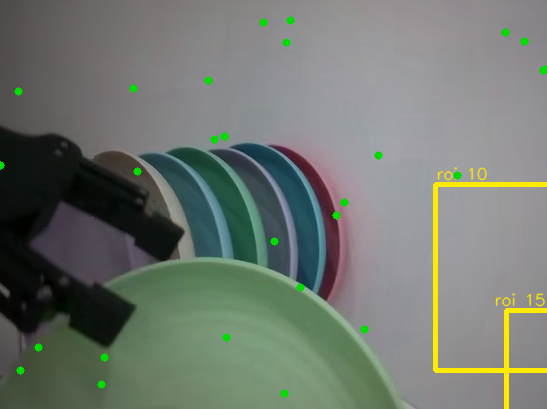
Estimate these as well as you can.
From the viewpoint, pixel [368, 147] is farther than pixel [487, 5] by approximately 0.089 metres.
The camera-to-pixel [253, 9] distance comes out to 0.577 metres.
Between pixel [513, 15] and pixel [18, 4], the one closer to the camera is pixel [513, 15].
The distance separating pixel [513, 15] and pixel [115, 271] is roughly 0.367 metres.
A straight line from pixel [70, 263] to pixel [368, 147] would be 0.284 metres long.
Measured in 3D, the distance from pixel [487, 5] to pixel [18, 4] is 0.749 metres.
